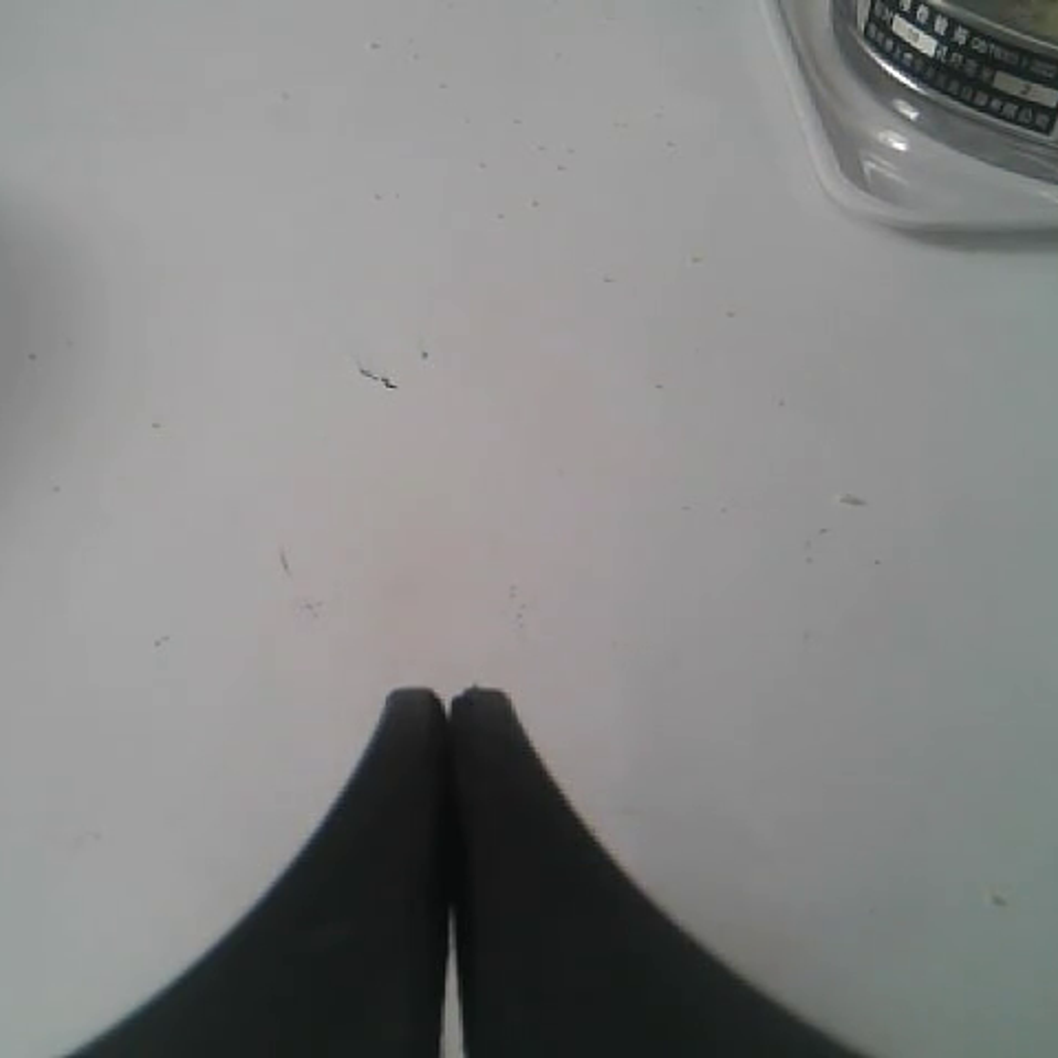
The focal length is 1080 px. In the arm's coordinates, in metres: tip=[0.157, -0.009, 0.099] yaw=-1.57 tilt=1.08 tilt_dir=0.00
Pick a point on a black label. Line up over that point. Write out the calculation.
Black label: at (1003, 82)
Going straight down, the gripper lands at: (435, 1037)
Error right in the picture ≈ 0.180 m
Error up in the picture ≈ 0.269 m
Picture right, in the arm's axes = (cos(yaw), sin(yaw)) = (cos(-1.57), sin(-1.57)) = (0.001, -1.000)
Picture up, in the arm's axes = (-sin(yaw), cos(yaw)) = (1.000, 0.001)
Move = error right × picture right + error up × picture up = 0.180 × (0.001, -1.000) + 0.269 × (1.000, 0.001) = (0.269, -0.180) m
Goal = tip + move = (0.157, -0.009) + (0.269, -0.180) = (0.426, -0.189) m
Distance to move = √(0.269² + (-0.180)²) = 0.324 m
Lined up before the move (within 0.02 m)? 0.324 ≥ 0.02, so no
